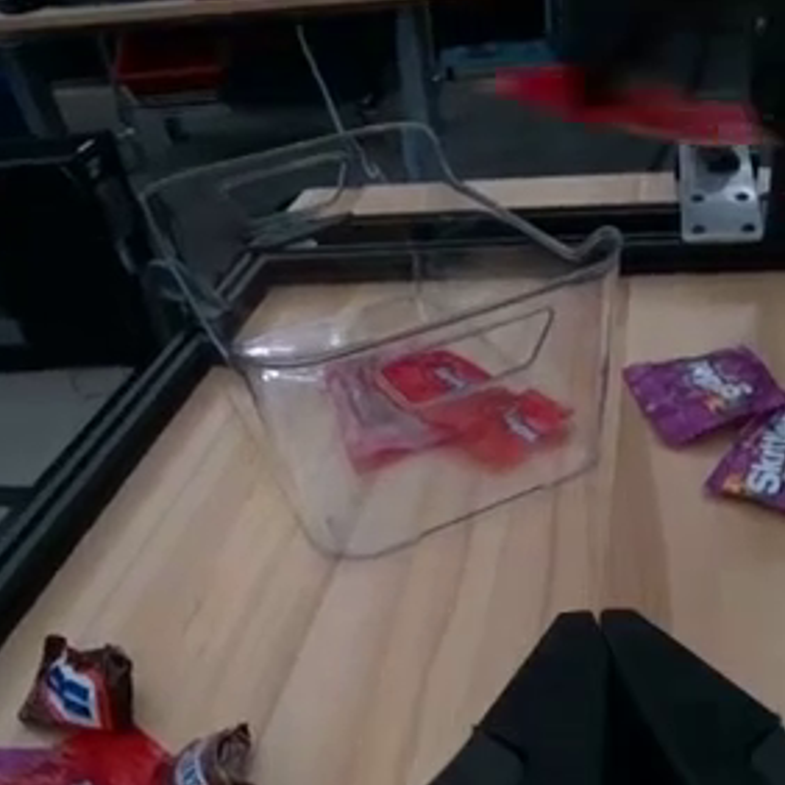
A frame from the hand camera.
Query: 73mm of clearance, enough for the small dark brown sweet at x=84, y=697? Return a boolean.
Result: True
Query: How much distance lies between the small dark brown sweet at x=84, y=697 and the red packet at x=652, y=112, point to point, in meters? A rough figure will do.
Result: Roughly 0.30m in a straight line.
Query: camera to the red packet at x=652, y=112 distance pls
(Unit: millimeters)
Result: Roughly 338mm.
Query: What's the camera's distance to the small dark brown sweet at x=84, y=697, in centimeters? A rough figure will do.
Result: It's about 33cm away.
